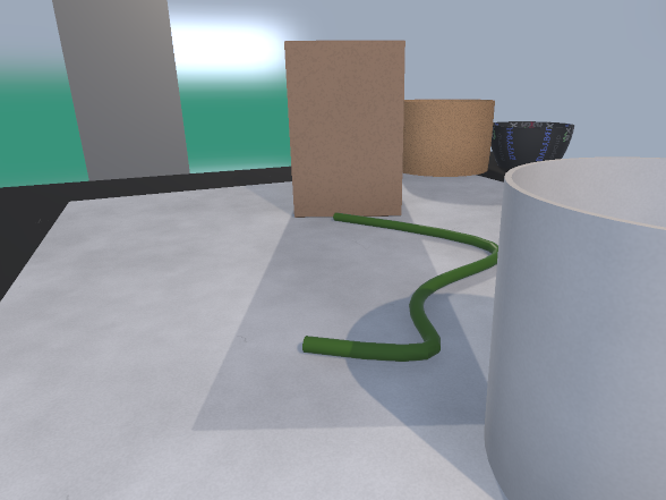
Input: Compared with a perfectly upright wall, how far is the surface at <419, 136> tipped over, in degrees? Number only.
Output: 1
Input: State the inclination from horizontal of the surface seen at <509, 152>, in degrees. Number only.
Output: 71
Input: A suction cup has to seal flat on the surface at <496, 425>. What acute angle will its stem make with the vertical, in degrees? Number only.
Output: 89
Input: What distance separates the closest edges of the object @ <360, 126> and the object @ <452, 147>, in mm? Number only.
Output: 11
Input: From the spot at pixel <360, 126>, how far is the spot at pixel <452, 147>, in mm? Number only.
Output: 205
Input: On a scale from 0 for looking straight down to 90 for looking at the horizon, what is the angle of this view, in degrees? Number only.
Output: 70
